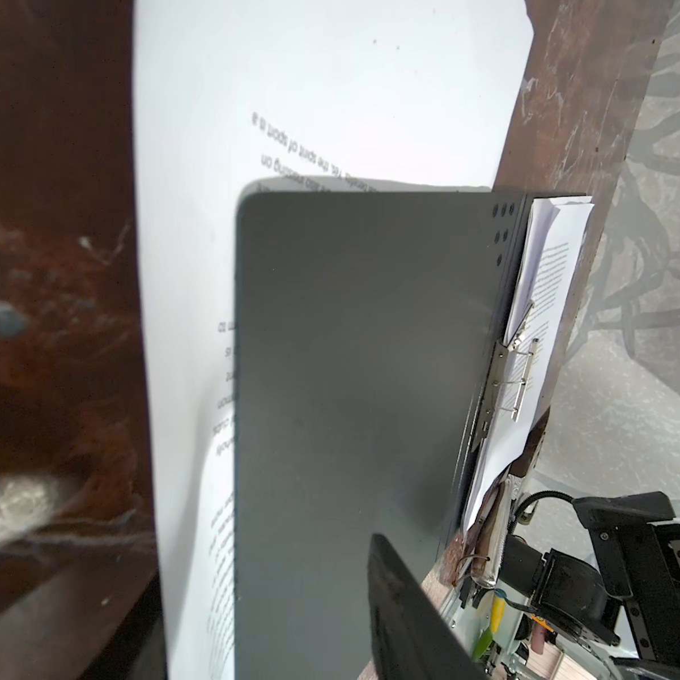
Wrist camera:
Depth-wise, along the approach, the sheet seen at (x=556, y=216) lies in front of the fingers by two hundred forty-nine millimetres.
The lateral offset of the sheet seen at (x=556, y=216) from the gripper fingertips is two hundred twenty-two millimetres to the right.
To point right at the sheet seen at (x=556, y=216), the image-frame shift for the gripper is up.
